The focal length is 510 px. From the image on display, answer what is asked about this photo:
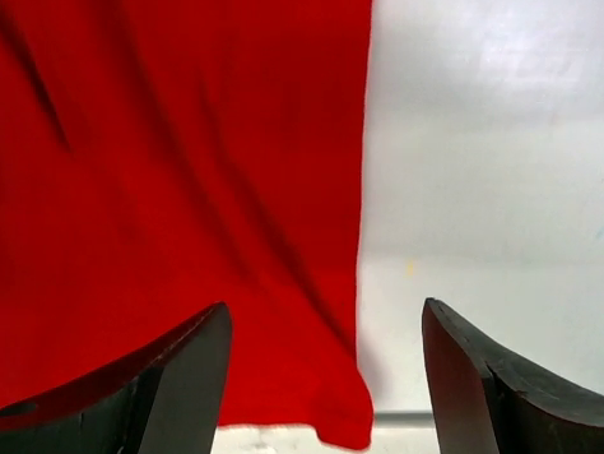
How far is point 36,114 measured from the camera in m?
0.196

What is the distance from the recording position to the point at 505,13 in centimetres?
17.4

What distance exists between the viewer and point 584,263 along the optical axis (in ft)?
0.778

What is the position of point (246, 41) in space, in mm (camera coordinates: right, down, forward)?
(-19, -65, 180)

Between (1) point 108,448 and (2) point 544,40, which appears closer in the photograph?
(1) point 108,448

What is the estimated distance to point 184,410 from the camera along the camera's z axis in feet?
0.349

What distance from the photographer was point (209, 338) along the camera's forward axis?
12.7 cm

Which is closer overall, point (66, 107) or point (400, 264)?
point (66, 107)

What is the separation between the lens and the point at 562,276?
0.242 meters

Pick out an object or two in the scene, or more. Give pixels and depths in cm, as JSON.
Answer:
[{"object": "red t-shirt", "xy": [149, 154], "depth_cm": 20.4}]

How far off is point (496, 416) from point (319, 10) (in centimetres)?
14.4

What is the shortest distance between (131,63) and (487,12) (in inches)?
4.98

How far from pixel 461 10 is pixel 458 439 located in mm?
142

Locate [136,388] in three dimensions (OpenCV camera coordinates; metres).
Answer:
(-0.028, 0.028, 0.087)

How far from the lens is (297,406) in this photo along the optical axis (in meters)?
0.293

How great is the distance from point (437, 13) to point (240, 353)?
0.616 ft

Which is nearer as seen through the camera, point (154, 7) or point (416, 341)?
point (154, 7)

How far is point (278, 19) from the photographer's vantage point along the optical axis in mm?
176
